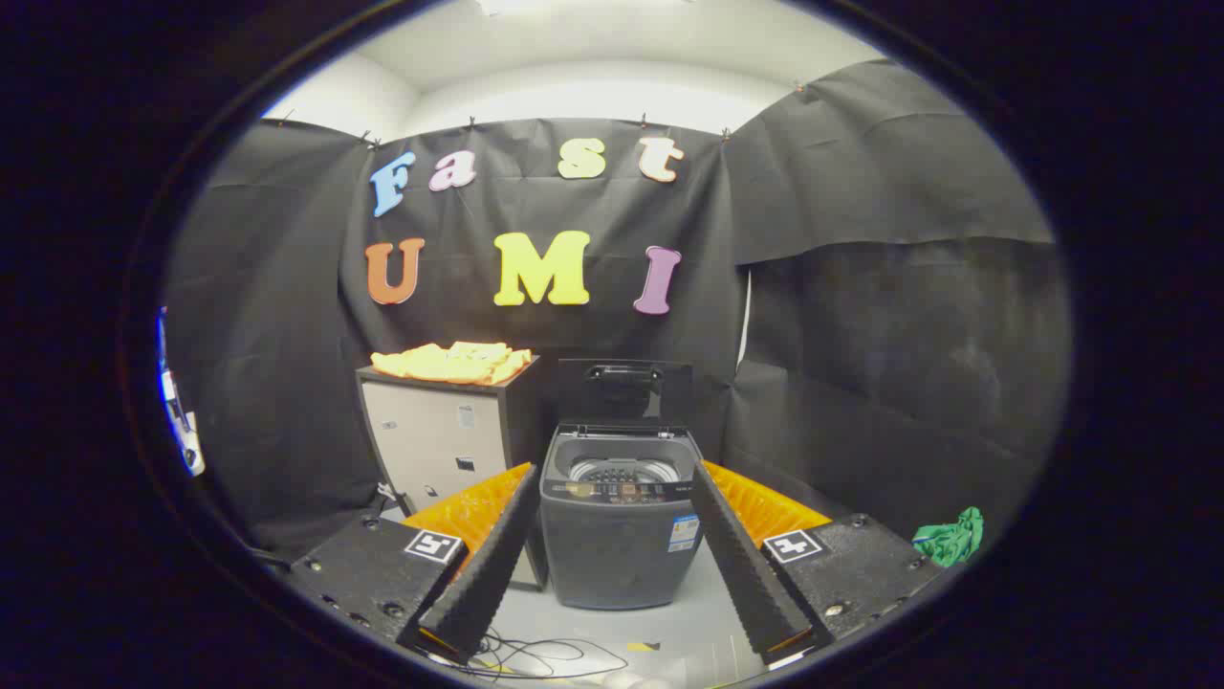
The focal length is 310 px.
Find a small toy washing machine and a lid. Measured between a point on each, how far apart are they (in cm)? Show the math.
Small toy washing machine: at (622, 527), depth ~ 49.1 cm
Lid: at (622, 393), depth ~ 79.3 cm
Offset in the image plane ~ 25.6 cm
Depth offset = 79.3 - 49.1 = 30.2 cm
Straight-line distance = sqrt(offset in the image plane**2 + depth offset**2) = sqrt(25.6**2 + 30.2**2) = 39.6 cm
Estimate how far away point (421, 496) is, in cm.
57.1
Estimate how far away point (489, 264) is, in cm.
104.5
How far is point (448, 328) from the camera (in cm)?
107.4
